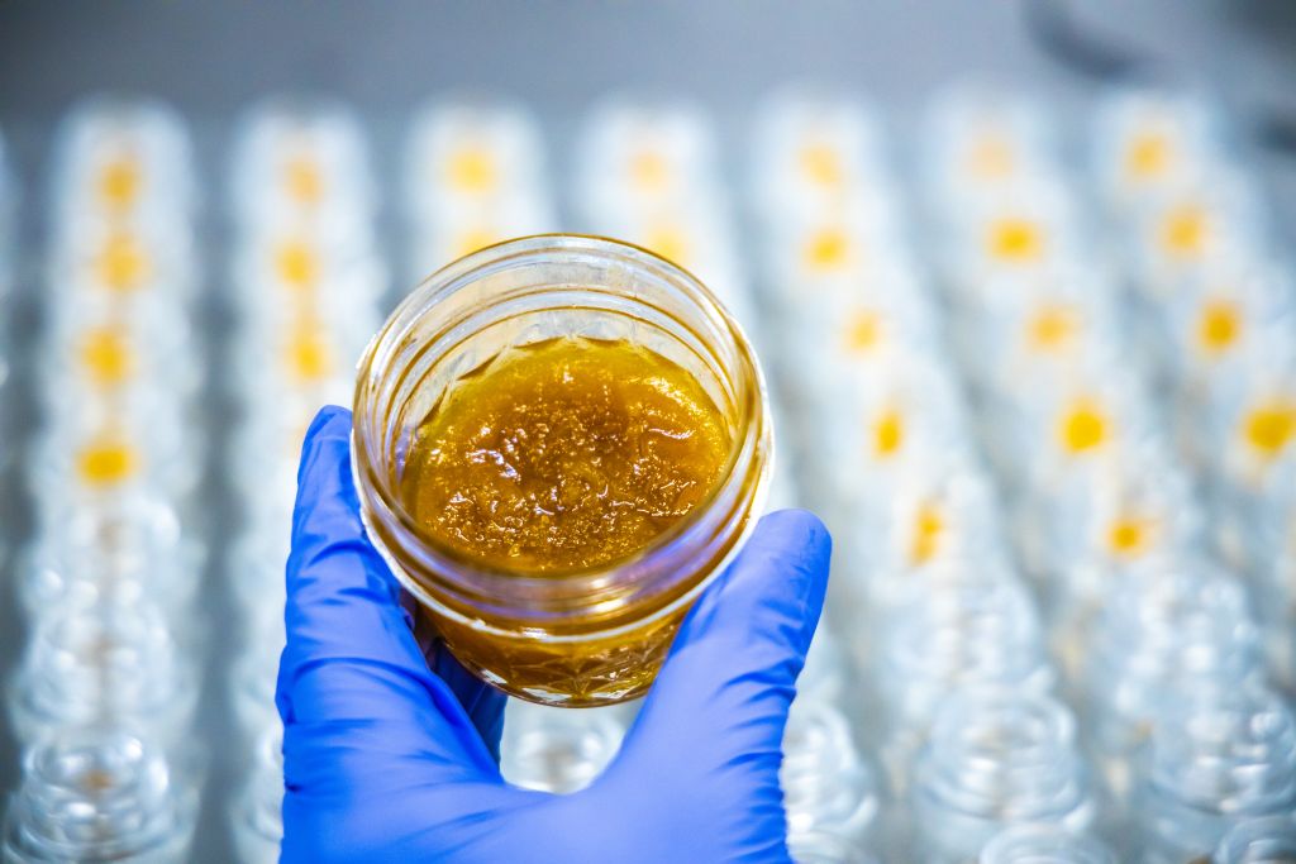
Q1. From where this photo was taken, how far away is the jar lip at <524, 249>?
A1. 34.9 centimeters

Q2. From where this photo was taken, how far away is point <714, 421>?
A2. 34.1 centimeters

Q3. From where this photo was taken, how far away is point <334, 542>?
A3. 36.8 centimeters

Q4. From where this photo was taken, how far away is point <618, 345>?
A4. 35.2 centimeters

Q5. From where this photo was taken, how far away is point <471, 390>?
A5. 34.8 centimeters

